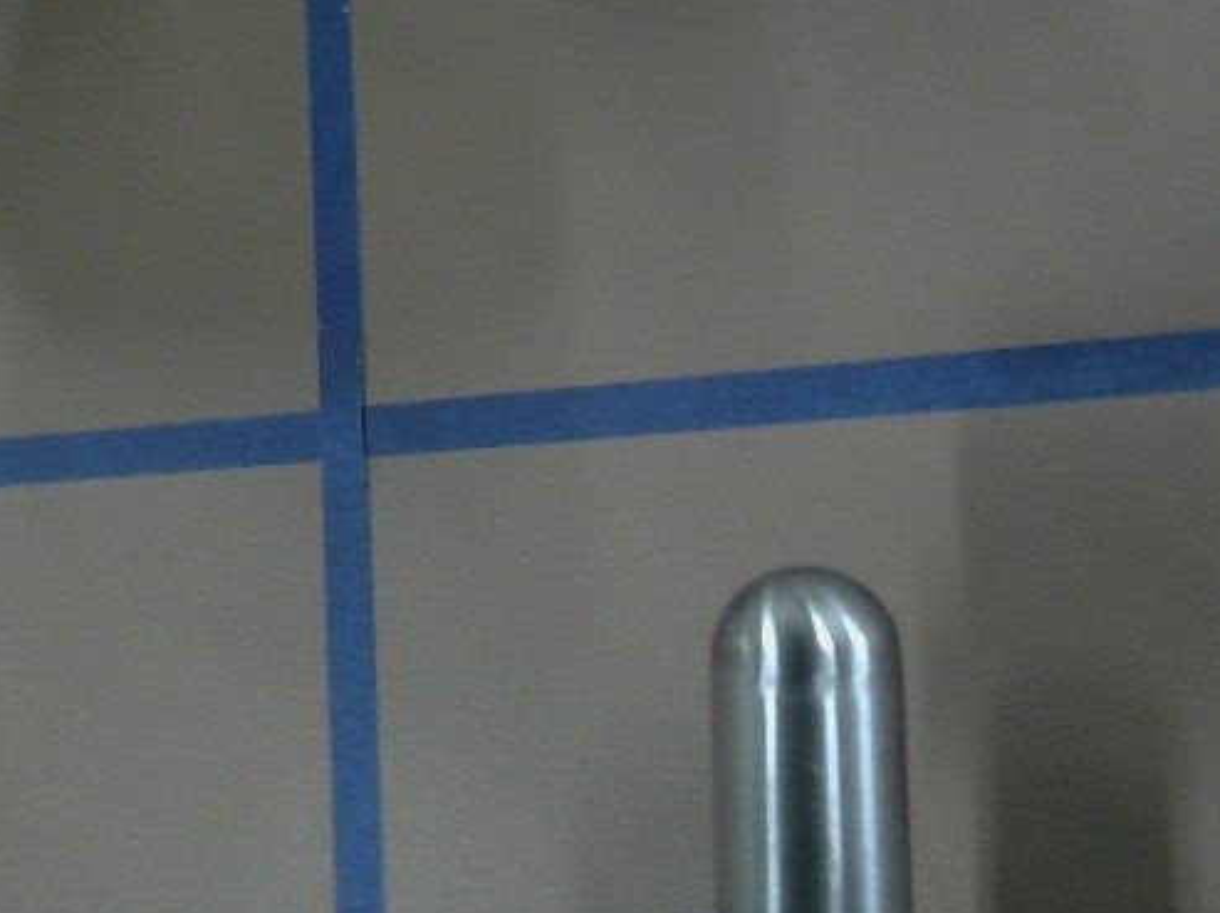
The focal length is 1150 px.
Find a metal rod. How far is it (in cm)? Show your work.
Location: (812, 790)
Edge pixels: (717, 767), (905, 763)
Size in pixels = sqrt((905 - 717)**2 + (767 - 763)**2) = 188 px
Actual size ~ 2.3 cm
Distance = focal length * actual size / size in pixels = 1150 * 2.3 / 188 = 14.1 cm
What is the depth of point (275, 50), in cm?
22.9
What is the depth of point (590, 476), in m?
0.208
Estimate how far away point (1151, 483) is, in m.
0.187
